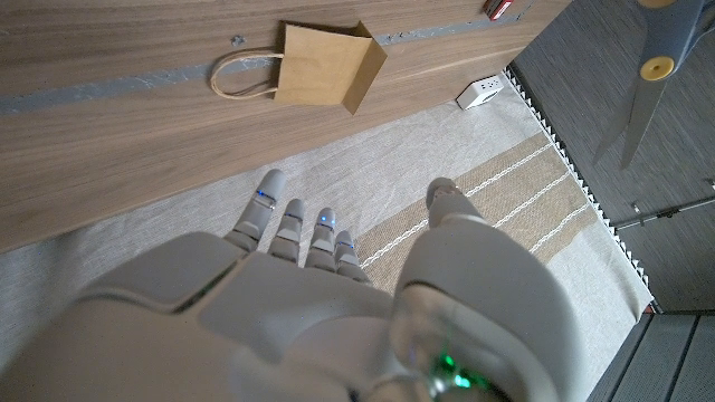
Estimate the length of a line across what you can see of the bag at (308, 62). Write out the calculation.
Physical size ~ 18.9 cm
Edges: (231, 52), (378, 71)
Apparent size = sqrt((378 - 231)**2 + (71 - 52)**2) = 148 px
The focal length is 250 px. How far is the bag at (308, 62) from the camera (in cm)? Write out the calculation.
Distance from the camera = focal length * physical size / apparent size = 250 * 18.9 / 148 = 31.9 cm
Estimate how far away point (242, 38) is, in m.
0.274
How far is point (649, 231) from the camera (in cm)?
163.2
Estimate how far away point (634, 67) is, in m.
1.480
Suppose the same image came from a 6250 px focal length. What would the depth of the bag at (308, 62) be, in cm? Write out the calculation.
Distance from the camera = focal length * physical size / apparent size = 6250 * 18.9 / 148 = 798.1 cm
